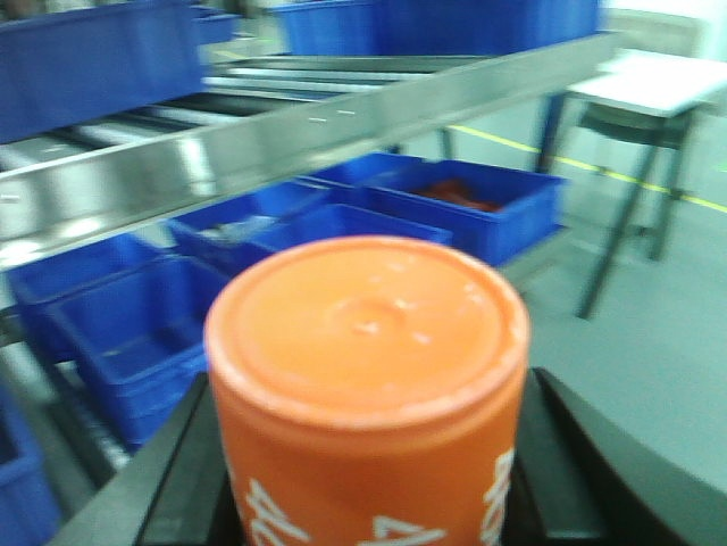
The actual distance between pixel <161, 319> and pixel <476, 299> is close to 147.7 centimeters.
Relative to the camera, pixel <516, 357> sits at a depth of 7.8 centimeters.
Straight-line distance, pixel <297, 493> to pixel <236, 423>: 1.2 centimeters.
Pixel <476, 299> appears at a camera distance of 8.8 centimeters.
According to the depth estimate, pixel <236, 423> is 7.6 centimeters from the camera.
